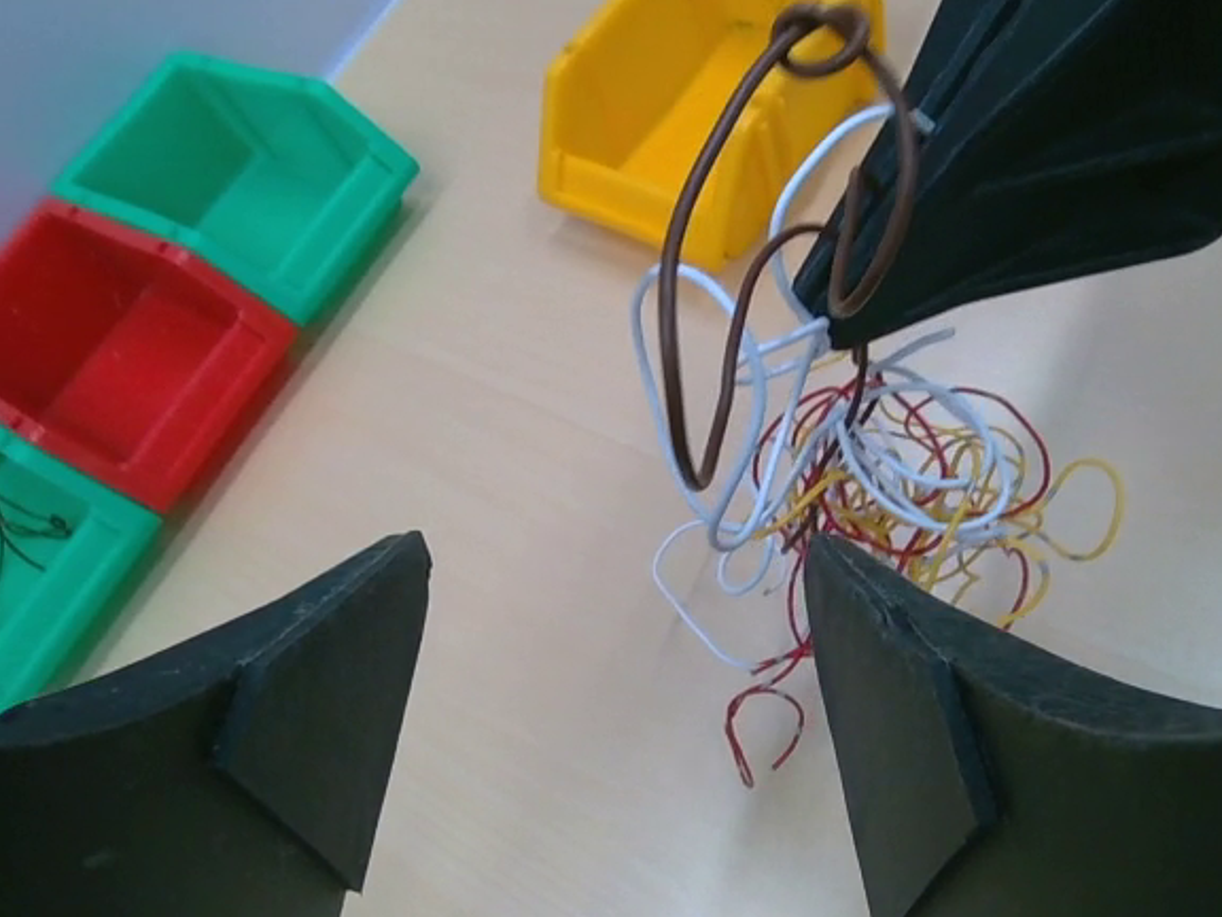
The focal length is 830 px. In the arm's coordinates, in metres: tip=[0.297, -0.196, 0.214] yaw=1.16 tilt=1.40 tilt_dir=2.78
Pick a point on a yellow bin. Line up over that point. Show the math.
Yellow bin: at (637, 90)
Spot straight below the gripper: (784, 742)
Gap right in the image ≈ -0.045 m
Gap up in the image ≈ 0.339 m
Image right, in the arm's axes = (cos(yaw), sin(yaw)) = (cos(1.16), sin(1.16)) = (0.399, 0.917)
Image up, in the arm's axes = (-sin(yaw), cos(yaw)) = (-0.917, 0.399)
Move = gap right × image right + gap up × image up = -0.045 × (0.399, 0.917) + 0.339 × (-0.917, 0.399) = (-0.329, 0.094) m
Target = tip + move = (0.297, -0.196) + (-0.329, 0.094) = (-0.032, -0.102) m
Length of the move = √((-0.329)² + 0.094²) = 0.342 m
Lined up before the move (within 0.02 m)? 0.342 ≥ 0.02, so no
